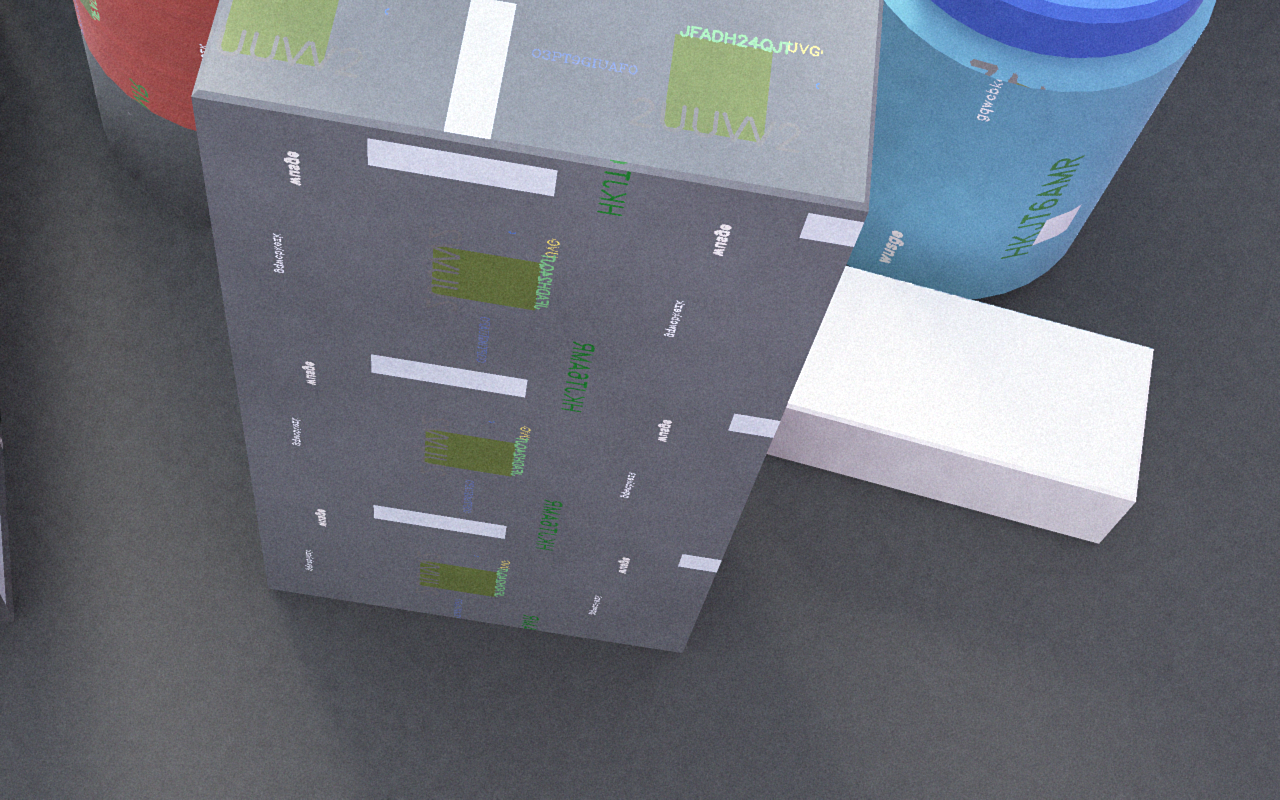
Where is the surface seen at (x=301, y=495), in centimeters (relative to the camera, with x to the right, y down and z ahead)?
(-6.5, 1.8, 35.3)

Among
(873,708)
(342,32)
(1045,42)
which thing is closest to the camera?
(342,32)

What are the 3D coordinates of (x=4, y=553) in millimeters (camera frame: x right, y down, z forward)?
(-135, 33, 388)

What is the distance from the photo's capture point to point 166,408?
417mm

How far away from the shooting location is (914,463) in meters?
0.417

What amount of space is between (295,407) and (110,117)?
143mm

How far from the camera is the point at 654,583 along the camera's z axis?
371mm

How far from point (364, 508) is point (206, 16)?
0.105 metres

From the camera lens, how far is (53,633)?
39.0 cm

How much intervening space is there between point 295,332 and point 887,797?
177mm

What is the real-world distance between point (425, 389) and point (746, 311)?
64mm

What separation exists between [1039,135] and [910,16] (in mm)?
39

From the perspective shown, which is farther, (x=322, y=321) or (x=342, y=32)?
(x=322, y=321)

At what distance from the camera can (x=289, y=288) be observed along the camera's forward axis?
28.4 cm

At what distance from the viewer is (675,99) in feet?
0.825

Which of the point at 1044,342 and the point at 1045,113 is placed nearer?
the point at 1045,113

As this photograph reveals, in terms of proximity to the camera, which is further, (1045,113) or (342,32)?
(1045,113)

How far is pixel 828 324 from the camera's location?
41.9 centimetres

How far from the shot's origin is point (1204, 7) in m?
0.388

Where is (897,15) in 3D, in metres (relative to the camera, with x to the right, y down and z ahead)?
(0.053, -0.080, 0.379)

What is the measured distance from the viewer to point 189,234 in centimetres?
43.9

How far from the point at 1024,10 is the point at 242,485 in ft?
0.648

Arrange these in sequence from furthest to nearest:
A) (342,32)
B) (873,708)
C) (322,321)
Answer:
1. (873,708)
2. (322,321)
3. (342,32)
